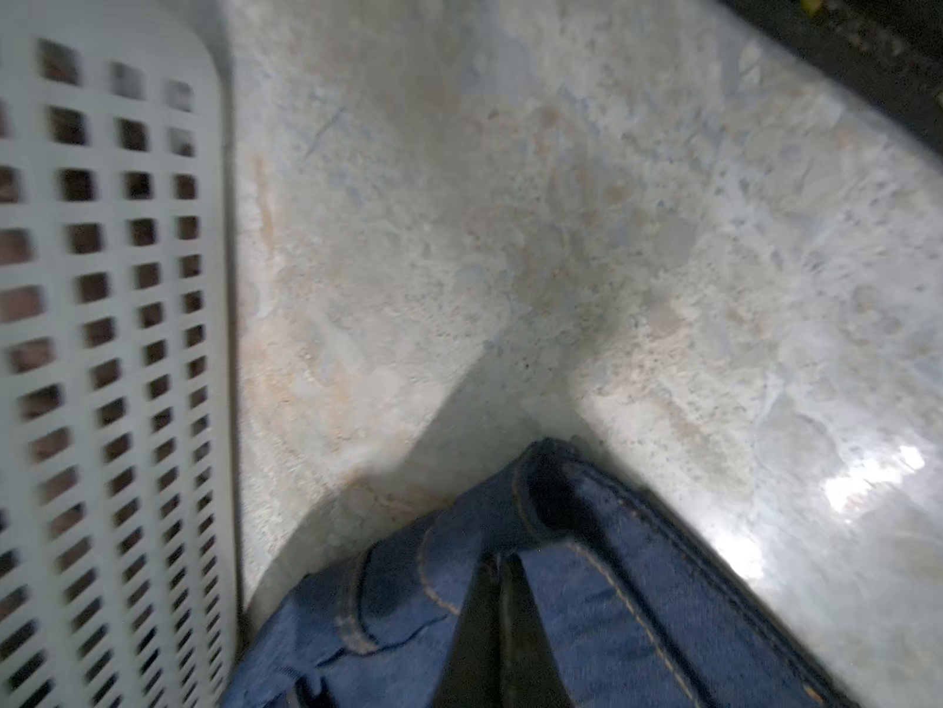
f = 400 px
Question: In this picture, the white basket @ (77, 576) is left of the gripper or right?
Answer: Left.

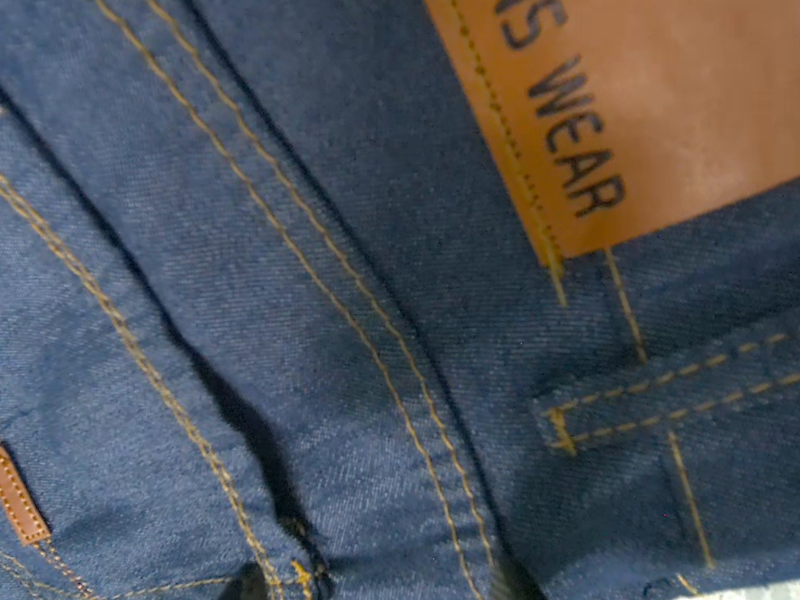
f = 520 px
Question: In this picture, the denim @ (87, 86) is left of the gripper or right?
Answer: Left.

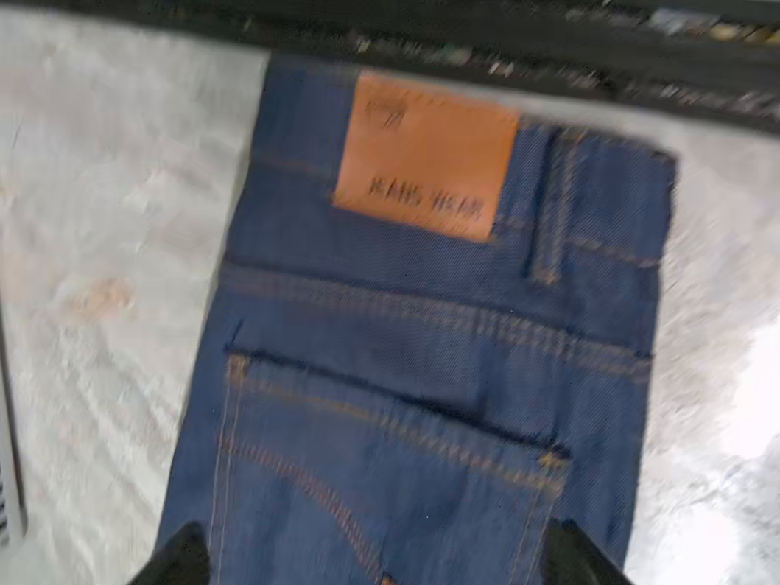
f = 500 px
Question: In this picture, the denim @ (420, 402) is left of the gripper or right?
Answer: Right.

